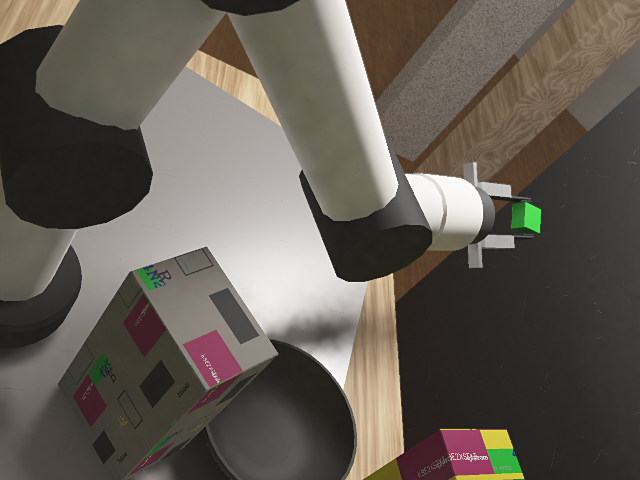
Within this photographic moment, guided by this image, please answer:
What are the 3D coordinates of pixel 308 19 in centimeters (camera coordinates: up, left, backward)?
(12.6, 0.7, -43.0)

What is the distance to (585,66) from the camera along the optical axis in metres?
2.05

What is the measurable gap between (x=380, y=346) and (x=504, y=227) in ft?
1.39

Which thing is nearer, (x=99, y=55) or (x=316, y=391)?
(x=99, y=55)

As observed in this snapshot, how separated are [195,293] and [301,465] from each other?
0.789 feet

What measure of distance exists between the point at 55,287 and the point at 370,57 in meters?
2.67

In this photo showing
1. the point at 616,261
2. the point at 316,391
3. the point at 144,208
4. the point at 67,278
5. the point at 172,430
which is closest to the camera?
the point at 172,430

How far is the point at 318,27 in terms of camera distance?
0.44 meters

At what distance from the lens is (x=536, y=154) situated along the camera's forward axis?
340.0 centimetres

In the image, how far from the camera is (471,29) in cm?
239.4

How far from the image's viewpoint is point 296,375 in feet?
2.33

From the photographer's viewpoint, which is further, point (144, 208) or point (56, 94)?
point (144, 208)

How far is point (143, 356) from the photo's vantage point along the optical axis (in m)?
0.51

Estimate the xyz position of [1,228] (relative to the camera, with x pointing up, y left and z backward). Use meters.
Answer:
(0.008, 0.222, -0.525)

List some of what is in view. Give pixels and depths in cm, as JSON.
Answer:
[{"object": "block", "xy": [525, 218], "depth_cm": 84.5}]

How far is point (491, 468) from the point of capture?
0.54 metres

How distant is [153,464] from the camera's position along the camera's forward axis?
604mm
